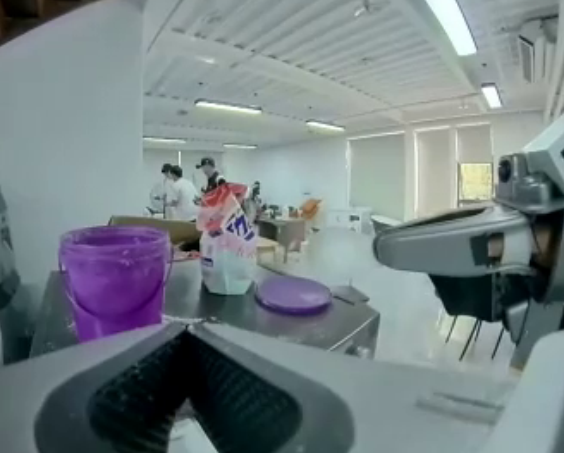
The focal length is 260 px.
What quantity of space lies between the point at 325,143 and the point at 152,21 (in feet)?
14.122

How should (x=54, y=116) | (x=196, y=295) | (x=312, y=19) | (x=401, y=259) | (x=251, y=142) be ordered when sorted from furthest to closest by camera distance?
(x=251, y=142)
(x=312, y=19)
(x=54, y=116)
(x=196, y=295)
(x=401, y=259)

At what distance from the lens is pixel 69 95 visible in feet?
3.264

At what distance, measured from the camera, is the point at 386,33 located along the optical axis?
7.465ft

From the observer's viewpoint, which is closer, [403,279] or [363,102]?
[403,279]

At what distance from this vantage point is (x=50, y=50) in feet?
2.750

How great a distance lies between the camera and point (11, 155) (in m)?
0.819

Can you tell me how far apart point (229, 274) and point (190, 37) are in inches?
99.49

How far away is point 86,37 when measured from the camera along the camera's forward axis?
3.196ft

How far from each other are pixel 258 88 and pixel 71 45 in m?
3.002

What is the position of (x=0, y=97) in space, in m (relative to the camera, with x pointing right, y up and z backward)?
(-1.387, 0.668, -0.701)

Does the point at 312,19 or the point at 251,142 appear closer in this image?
the point at 312,19

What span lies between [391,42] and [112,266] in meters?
3.231

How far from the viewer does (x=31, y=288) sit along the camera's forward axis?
100.5cm

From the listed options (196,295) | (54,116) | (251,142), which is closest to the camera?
(196,295)

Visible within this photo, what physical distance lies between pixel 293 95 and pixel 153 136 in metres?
2.416

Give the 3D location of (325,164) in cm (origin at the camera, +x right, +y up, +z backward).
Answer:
(90.8, 121.7, -536.2)

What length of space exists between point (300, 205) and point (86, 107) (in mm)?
4661

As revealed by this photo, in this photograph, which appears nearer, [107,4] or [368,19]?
[107,4]

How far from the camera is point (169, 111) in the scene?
3550 mm

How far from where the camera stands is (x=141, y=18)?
1217mm

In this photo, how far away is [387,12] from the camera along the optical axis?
192.1 cm

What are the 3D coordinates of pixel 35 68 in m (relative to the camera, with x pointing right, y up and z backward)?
(-1.253, 0.866, -0.802)
